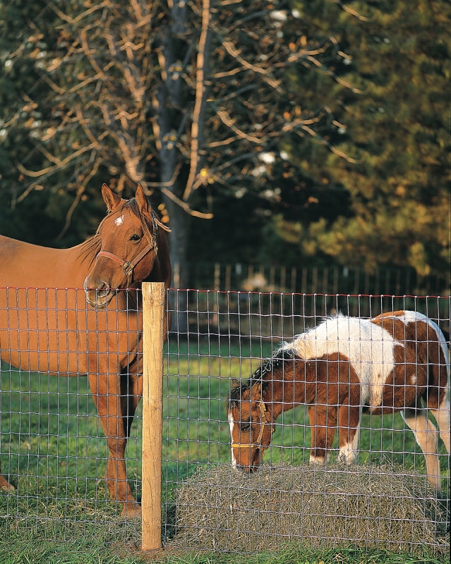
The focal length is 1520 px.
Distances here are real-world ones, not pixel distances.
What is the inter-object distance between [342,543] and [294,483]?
58cm

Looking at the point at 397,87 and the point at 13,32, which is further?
the point at 13,32

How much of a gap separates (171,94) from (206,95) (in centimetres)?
197

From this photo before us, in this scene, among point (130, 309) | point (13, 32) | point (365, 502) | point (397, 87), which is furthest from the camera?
point (13, 32)

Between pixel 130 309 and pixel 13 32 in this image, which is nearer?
pixel 130 309

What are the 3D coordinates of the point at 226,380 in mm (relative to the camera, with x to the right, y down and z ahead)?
(22, 1565, 24234)

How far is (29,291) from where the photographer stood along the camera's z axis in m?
12.6

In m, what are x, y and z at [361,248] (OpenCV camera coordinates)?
(2.79, -0.69, 31.27)

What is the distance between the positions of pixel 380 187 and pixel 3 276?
19.1m

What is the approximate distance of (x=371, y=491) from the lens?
31.2 ft

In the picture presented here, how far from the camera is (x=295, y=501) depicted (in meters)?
9.58

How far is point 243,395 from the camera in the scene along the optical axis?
10.7 meters

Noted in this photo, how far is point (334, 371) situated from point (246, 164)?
25.7 metres

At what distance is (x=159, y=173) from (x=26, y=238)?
6279 millimetres

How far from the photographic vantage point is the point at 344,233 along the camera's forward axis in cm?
3095

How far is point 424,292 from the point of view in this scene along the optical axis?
35.9m

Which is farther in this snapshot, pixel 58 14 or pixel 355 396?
pixel 58 14

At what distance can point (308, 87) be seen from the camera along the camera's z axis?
32.8 m

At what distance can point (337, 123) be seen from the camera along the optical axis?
103ft

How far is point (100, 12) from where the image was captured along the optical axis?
34.6 m

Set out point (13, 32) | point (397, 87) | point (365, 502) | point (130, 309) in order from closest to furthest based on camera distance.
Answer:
point (365, 502)
point (130, 309)
point (397, 87)
point (13, 32)

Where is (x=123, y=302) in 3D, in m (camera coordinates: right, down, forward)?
(-0.76, 0.15, 11.28)

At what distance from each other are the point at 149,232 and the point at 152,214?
24 centimetres
